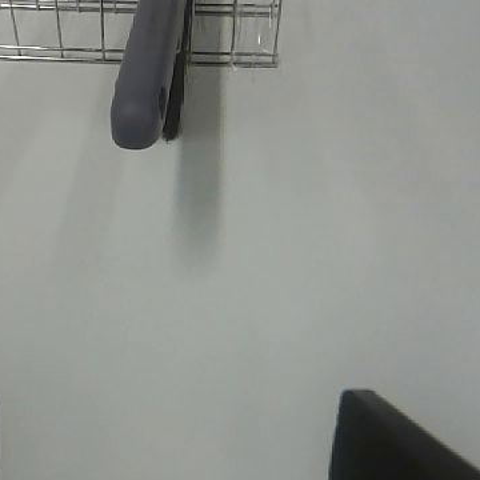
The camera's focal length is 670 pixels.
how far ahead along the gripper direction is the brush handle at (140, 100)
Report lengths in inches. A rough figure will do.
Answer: roughly 10 inches
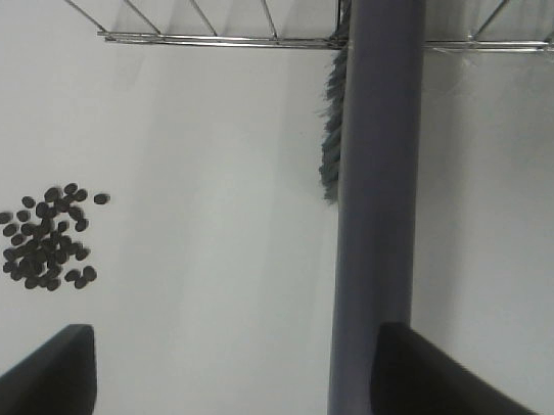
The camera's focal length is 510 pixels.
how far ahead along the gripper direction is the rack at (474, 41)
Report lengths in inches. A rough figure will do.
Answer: roughly 8 inches
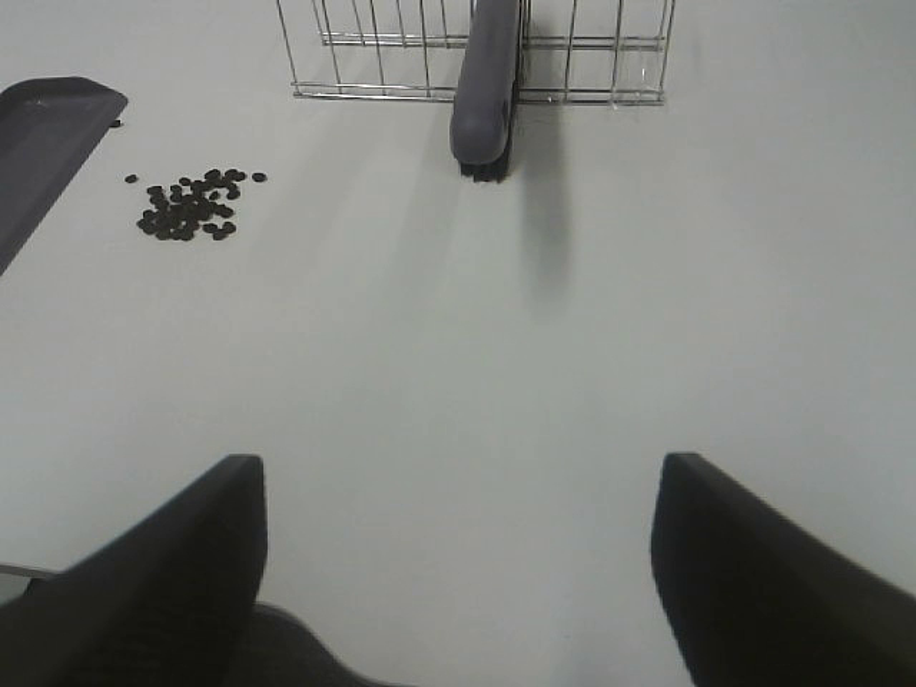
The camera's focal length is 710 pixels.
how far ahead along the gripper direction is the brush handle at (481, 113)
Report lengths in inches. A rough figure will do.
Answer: roughly 10 inches
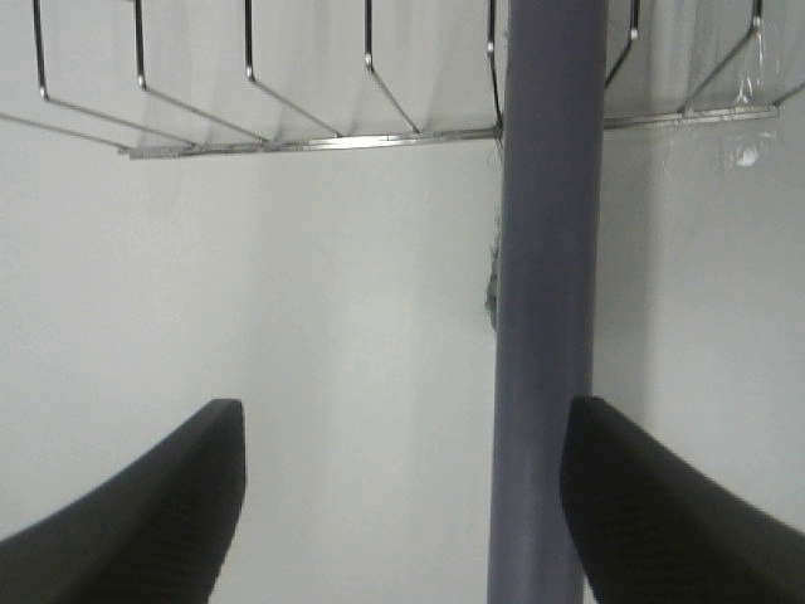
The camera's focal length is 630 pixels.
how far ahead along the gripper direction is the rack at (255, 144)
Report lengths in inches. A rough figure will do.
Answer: roughly 9 inches
